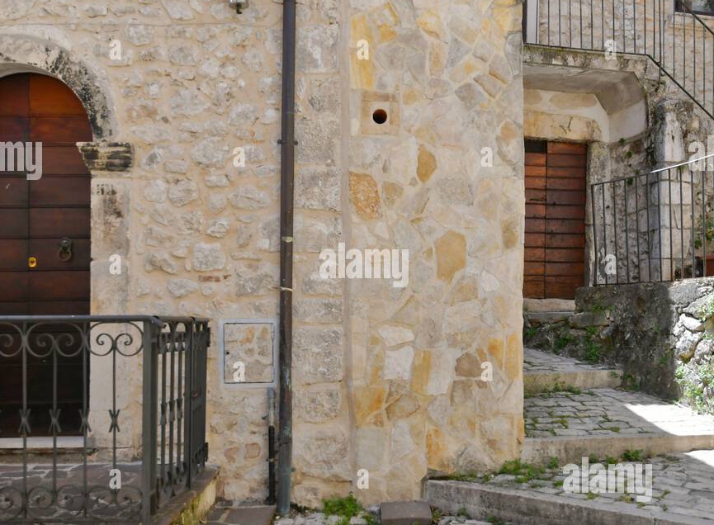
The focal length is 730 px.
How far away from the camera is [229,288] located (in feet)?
16.1

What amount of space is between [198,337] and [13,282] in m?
1.65

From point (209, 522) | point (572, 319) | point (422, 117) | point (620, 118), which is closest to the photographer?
point (209, 522)

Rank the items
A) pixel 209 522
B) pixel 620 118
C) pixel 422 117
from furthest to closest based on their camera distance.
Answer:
pixel 620 118 → pixel 422 117 → pixel 209 522

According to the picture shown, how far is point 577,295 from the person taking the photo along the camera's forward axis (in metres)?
8.11

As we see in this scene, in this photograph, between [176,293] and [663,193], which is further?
[663,193]

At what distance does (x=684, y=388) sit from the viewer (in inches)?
245

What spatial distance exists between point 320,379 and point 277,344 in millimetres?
369

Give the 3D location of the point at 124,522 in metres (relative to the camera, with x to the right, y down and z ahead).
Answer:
(-1.06, 1.19, 3.28)

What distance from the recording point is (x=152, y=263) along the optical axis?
4.88 m

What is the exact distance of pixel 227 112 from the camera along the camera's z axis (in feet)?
16.3

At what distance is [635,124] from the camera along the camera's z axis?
905 cm

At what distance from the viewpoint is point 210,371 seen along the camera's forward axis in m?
4.85

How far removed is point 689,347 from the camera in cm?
616

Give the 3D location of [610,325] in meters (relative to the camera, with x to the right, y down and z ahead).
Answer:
(2.59, 0.65, 7.43)

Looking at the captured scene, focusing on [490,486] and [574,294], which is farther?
[574,294]

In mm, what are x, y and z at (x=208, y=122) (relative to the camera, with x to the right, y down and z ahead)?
(-990, -928, 4953)

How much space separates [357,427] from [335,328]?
68 cm

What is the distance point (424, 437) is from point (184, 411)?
1.66 metres

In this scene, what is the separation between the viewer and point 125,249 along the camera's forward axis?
4852mm

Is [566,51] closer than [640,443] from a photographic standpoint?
No

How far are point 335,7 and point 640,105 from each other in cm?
533

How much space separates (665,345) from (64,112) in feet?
17.4
